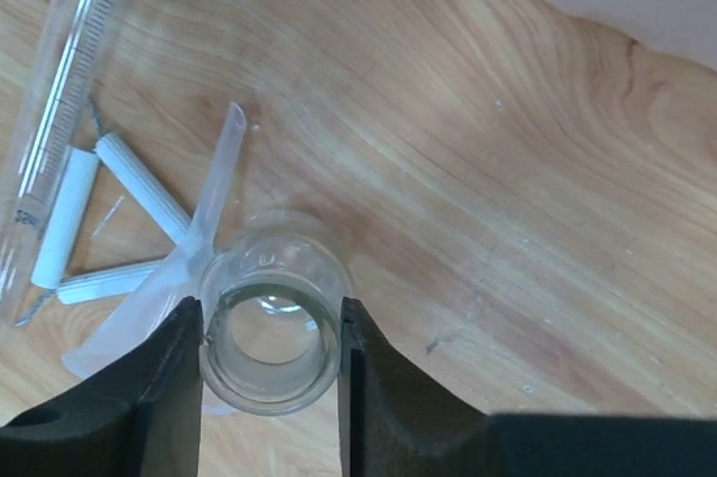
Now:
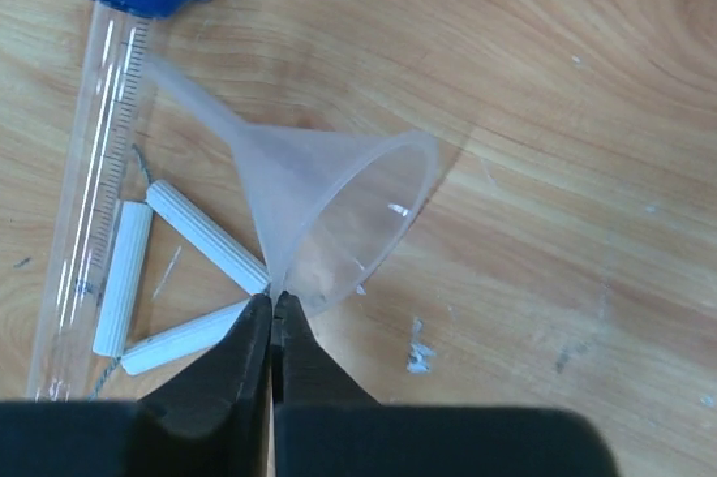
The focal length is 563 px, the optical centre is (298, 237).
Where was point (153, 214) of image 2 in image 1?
[100, 163]
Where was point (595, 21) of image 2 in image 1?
[521, 73]
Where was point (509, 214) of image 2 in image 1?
[415, 223]
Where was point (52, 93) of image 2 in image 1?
[4, 16]
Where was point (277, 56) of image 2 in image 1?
[238, 35]
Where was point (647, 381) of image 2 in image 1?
[490, 369]
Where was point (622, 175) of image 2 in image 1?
[510, 209]
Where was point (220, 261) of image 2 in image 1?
[160, 219]
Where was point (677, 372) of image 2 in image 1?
[512, 366]
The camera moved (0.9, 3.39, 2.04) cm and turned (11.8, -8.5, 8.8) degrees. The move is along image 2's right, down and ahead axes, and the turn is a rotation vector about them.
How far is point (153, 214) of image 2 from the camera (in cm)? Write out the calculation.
In image 1: (100, 163)
Lens distortion: small
Without the rotation = (100, 163) rotated by (-11.8, 8.5, -8.8) degrees = (190, 303)
Disparity in y = 303 - 214 = 89 px
Pixels from centre = 303 - 237 = 66 px
Depth = (focal length * move down - pixels from centre * move ahead) / disparity = (563 * 3.39 - 66 * 2.04) / 89 = (1908.57 - 134.64) / 89 = 1773.93 / 89 = 19.9 cm
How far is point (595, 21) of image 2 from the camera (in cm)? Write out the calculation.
In image 1: (521, 73)
Lens distortion: small
Without the rotation = (521, 73) rotated by (-11.8, 8.5, -8.8) degrees = (591, 147)
Disparity in y = 147 - 21 = 126 px
Pixels from centre = 147 - 237 = -90 px
Depth = (focal length * move down - pixels from centre * move ahead) / disparity = (563 * 3.39 - (-90) * 2.04) / 126 = (1908.57 - (-183.6)) / 126 = 2092.17 / 126 = 16.6 cm
